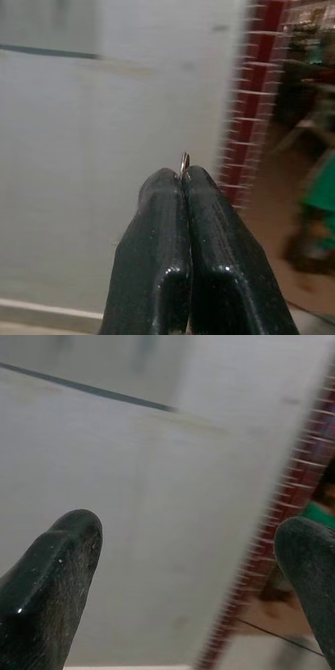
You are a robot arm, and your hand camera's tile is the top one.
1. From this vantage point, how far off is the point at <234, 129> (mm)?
650 millimetres.
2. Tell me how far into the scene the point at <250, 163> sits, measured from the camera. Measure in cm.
68.1 centimetres.
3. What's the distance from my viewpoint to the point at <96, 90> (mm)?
636 millimetres.
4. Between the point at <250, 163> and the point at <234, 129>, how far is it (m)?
0.094 metres.
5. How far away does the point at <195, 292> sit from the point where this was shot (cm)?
6.2 centimetres.
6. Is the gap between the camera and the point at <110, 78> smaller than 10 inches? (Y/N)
N.
